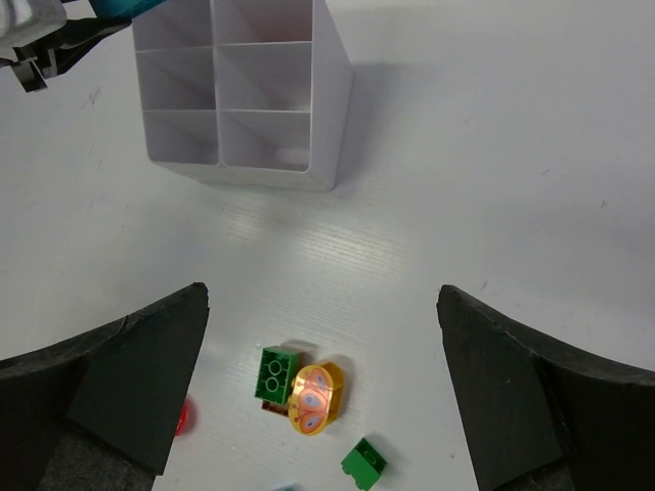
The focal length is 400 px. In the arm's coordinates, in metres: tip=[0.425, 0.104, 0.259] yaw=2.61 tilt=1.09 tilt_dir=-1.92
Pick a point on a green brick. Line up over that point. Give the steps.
Green brick: at (280, 362)
Going straight down, the gripper lands at: (420, 308)
Gap right in the picture ≈ -0.129 m
Gap up in the picture ≈ -0.051 m
Picture right, in the arm's axes = (cos(yaw), sin(yaw)) = (cos(2.61), sin(2.61)) = (-0.862, 0.507)
Picture up, in the arm's axes = (-sin(yaw), cos(yaw)) = (-0.507, -0.862)
Move = gap right · picture right + gap up · picture up = -0.129 · (-0.862, 0.507) + (-0.051) · (-0.507, -0.862) = (0.137, -0.021) m
New position = tip + move = (0.425, 0.104) + (0.137, -0.021) = (0.562, 0.083) m
Distance to move = √(0.137² + (-0.021)²) = 0.139 m
Lined up already (within 0.02 m)? 0.139 ≥ 0.02, so no
